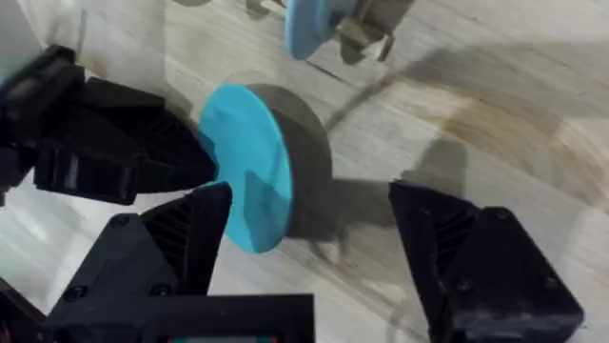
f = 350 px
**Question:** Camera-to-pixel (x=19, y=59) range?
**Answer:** Close to 7.7 inches.

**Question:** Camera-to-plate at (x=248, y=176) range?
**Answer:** Close to 9.2 inches.

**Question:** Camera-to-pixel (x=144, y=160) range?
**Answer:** Close to 8.2 inches.

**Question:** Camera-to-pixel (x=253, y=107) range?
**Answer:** Close to 8.4 inches.

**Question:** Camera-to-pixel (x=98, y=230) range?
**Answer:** Close to 13.2 inches.

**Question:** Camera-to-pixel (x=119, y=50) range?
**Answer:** Close to 11.3 inches.

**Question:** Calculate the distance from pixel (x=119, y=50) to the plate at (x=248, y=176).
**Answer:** It comes to 6.4 inches.

